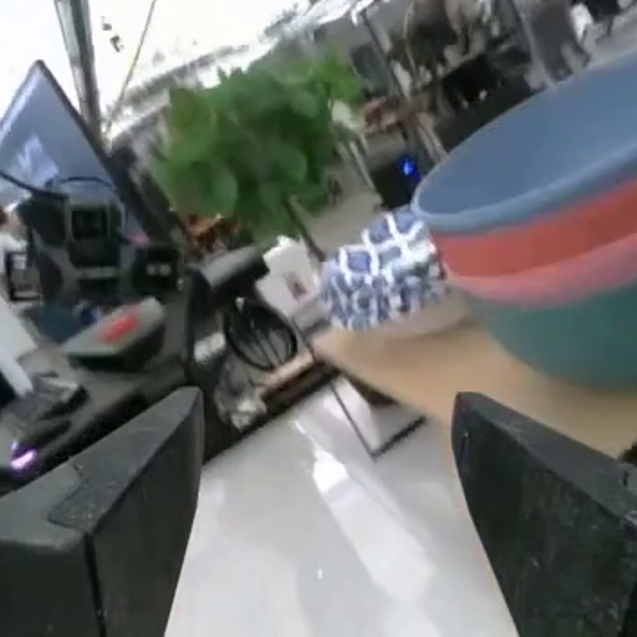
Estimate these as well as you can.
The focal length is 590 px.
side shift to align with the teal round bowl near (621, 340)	right by 14.1 cm
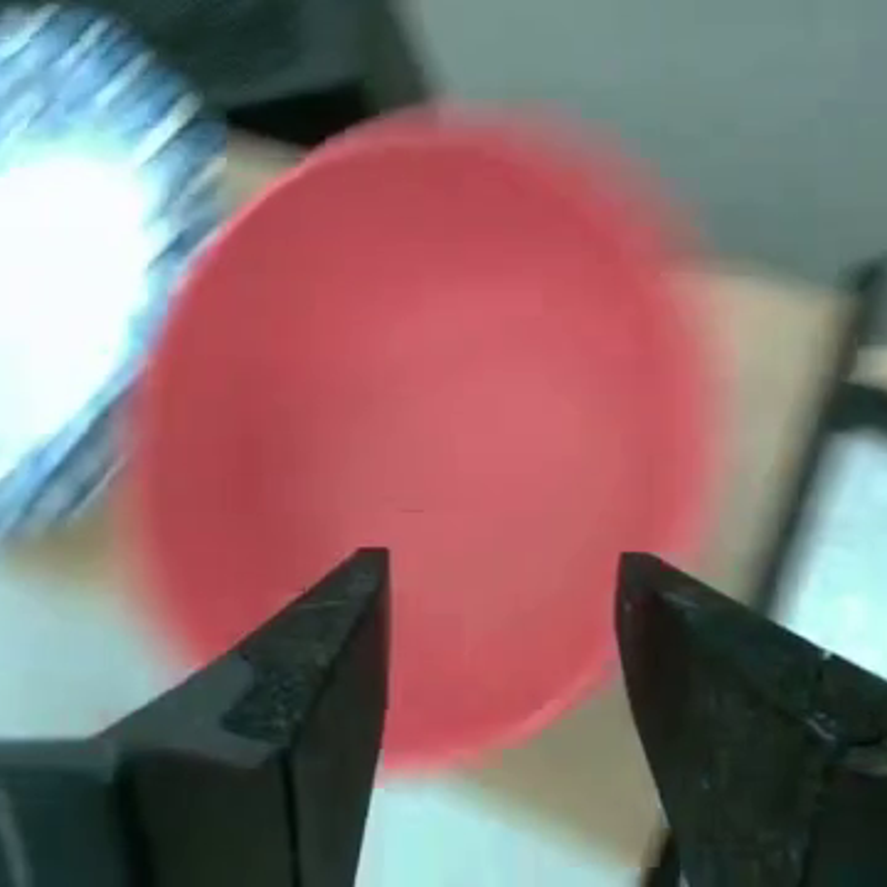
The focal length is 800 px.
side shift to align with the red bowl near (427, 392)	left by 1.1 cm
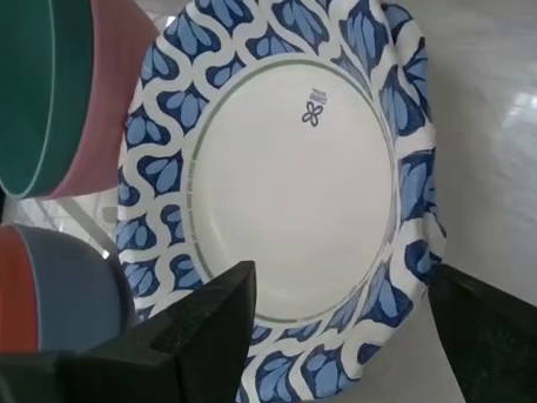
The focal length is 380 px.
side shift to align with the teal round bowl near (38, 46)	left by 21.0 cm
